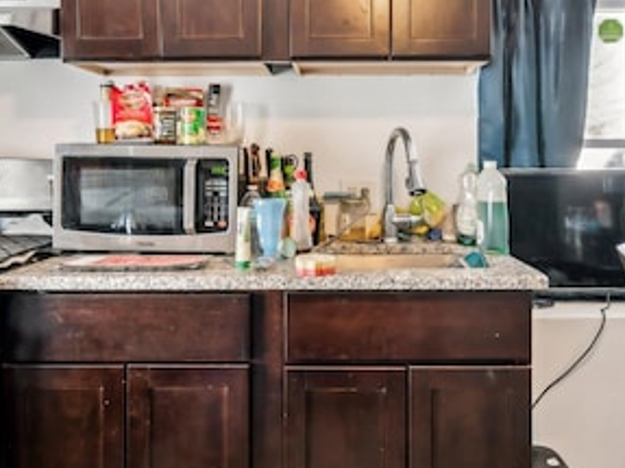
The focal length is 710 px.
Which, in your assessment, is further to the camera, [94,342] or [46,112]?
[46,112]

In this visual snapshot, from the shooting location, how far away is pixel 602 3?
9.29 feet

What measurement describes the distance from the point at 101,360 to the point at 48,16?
1.13 meters

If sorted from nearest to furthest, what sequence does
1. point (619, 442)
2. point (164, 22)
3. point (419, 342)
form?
point (419, 342), point (164, 22), point (619, 442)

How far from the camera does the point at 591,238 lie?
273cm

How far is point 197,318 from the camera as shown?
1.98m

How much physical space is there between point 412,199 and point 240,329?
90cm

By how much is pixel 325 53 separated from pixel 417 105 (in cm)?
49

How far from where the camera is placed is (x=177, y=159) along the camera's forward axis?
2.30 m

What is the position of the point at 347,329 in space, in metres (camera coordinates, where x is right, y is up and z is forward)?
(0.10, -0.25, 1.97)

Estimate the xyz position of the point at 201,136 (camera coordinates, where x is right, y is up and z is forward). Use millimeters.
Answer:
(-384, 345, 2456)

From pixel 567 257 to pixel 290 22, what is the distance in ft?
4.54

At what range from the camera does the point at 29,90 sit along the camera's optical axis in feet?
8.72

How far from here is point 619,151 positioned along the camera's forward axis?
2.90m

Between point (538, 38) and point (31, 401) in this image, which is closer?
point (31, 401)

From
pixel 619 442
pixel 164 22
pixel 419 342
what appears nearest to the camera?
pixel 419 342

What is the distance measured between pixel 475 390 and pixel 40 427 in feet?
3.89

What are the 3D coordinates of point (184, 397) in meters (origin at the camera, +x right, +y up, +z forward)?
(-0.35, -0.44, 2.00)

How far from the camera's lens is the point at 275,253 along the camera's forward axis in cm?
224

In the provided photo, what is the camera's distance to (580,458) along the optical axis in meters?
2.73

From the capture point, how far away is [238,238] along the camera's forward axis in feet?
7.02

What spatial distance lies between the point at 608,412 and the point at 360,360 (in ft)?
4.15

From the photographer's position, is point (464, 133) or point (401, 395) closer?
point (401, 395)
